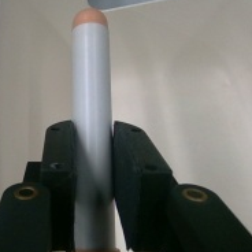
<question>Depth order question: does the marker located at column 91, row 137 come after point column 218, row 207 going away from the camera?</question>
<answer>Yes.</answer>
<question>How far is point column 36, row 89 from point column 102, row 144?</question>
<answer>About 0.107 m.</answer>
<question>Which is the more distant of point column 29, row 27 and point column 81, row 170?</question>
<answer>Point column 29, row 27.</answer>
